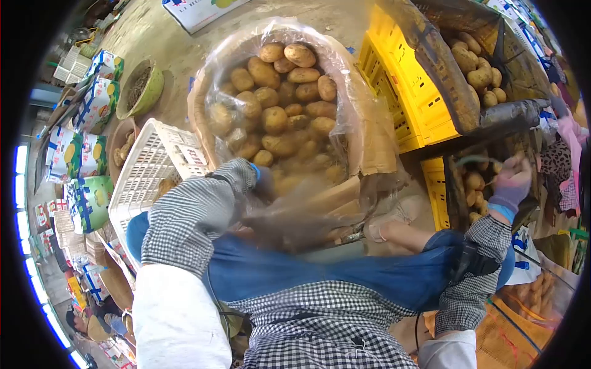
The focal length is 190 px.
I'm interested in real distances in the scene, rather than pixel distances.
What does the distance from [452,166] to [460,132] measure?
20.6cm

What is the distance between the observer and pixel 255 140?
0.572m

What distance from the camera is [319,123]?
52.7cm

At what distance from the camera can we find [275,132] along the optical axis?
0.540m

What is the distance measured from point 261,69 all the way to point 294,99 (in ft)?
0.504

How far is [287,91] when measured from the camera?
562mm

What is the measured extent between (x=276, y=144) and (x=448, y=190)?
22.04 inches

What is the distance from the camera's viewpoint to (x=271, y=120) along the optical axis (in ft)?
1.680

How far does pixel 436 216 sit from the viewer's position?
2.016ft

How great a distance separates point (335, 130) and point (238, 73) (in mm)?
340

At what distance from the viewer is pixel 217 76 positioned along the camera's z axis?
0.433 m

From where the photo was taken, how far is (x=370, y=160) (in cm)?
41.3

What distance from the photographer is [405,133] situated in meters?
0.474

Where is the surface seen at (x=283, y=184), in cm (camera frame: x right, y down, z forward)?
(-6.9, -0.1, 57.6)

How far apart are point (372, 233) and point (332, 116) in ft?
1.305

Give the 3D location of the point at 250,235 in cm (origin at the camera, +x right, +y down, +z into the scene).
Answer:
(-14.4, 12.9, 45.4)

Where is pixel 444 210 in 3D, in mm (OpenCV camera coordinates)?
(512, 97, 561)
